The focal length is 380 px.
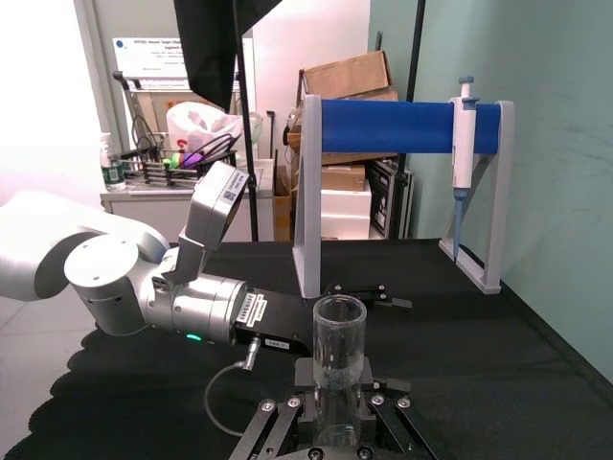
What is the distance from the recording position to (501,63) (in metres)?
1.04

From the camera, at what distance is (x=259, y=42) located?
2392 millimetres

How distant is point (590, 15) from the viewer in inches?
29.56

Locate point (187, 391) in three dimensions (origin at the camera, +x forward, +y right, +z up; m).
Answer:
(0.389, -0.128, -0.161)

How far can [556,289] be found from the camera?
86.4 cm

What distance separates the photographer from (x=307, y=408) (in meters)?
0.15

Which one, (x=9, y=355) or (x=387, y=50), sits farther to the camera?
(x=387, y=50)

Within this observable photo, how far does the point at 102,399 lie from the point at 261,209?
943 mm

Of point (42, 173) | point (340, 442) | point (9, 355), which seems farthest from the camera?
point (42, 173)

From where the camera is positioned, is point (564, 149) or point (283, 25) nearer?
point (564, 149)

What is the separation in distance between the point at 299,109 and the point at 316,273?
5.077 ft

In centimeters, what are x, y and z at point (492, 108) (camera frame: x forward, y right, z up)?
(52.6, 25.6, 17.9)

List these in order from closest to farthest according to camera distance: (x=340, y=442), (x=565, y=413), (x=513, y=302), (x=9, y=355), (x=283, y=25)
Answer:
1. (x=340, y=442)
2. (x=565, y=413)
3. (x=513, y=302)
4. (x=9, y=355)
5. (x=283, y=25)

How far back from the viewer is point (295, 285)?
1.941 feet

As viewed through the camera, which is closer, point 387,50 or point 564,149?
point 564,149

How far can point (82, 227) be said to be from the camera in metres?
0.35

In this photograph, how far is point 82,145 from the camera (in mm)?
2639

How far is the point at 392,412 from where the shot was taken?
143mm

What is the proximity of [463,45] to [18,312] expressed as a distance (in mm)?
2103

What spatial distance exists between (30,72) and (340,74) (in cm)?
212.0

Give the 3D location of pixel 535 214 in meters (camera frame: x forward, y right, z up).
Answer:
(0.923, 0.556, 0.054)

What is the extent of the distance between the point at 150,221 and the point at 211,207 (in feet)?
3.67

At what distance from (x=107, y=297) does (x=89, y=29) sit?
8.917 feet
